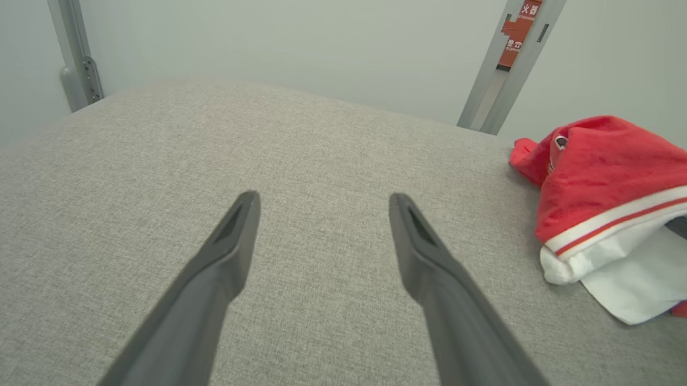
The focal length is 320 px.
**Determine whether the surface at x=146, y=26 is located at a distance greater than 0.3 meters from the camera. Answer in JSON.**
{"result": true}

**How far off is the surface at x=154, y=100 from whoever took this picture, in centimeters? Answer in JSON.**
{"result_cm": 38.1}

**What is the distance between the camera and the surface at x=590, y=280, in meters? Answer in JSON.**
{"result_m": 0.254}

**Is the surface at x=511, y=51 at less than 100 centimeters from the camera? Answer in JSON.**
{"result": true}

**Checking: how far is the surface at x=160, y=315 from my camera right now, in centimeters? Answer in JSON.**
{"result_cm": 6.2}

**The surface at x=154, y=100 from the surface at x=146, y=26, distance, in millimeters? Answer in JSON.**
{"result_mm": 498}

